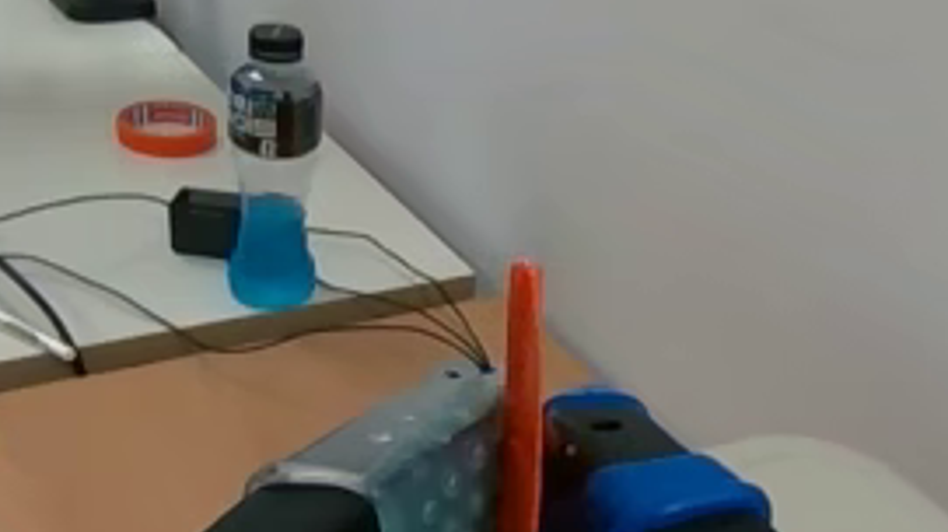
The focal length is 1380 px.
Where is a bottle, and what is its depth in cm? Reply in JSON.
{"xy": [274, 92], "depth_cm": 100.3}
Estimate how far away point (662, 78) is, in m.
0.963
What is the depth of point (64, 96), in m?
1.353
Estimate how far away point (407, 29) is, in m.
1.228
